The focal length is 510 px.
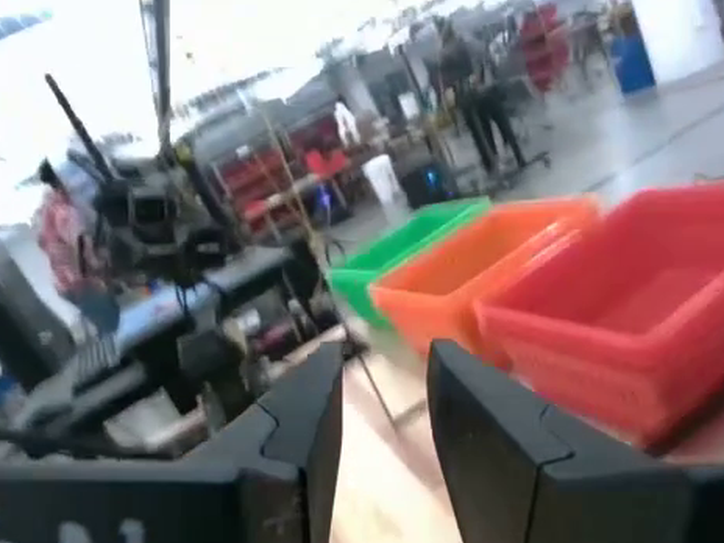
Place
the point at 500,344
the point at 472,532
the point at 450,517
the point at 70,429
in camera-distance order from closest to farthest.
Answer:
the point at 472,532
the point at 500,344
the point at 450,517
the point at 70,429

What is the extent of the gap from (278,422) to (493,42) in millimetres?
4860

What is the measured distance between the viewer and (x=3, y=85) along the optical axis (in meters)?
3.28

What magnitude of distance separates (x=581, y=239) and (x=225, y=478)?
0.33m

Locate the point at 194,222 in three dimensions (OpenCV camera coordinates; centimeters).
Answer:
(-23.7, -6.9, 69.9)

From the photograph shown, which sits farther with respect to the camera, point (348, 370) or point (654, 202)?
point (348, 370)

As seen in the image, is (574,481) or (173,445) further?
(173,445)

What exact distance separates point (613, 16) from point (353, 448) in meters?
5.20

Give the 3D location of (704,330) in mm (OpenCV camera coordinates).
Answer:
(146, 25, 223)

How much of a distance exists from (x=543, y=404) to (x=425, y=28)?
463.2 cm

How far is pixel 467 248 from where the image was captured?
474 mm

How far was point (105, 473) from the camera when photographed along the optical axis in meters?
0.03

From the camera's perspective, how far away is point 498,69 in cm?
440.1

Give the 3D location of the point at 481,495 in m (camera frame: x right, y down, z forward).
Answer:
(0.018, 0.034, 0.077)

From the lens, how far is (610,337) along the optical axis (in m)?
0.23

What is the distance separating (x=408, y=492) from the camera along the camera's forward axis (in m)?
0.49

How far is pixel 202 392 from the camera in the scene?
0.79 meters

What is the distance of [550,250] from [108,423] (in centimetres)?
101.9

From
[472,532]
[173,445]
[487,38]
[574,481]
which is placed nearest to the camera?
[574,481]

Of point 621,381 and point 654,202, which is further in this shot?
point 654,202

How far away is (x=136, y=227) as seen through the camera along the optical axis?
65.5cm

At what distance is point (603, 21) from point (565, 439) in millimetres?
5464

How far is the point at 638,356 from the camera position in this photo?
222 millimetres
